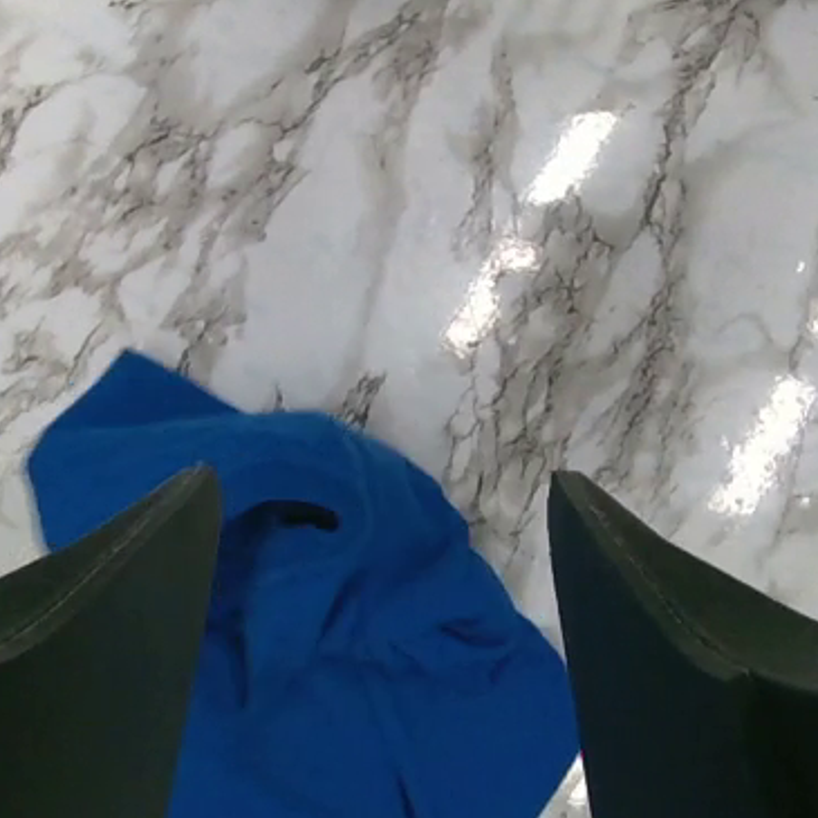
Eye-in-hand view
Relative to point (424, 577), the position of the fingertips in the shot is higher.
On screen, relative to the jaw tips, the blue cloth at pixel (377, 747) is lower.
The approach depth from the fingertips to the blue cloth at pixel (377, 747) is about 6 centimeters.
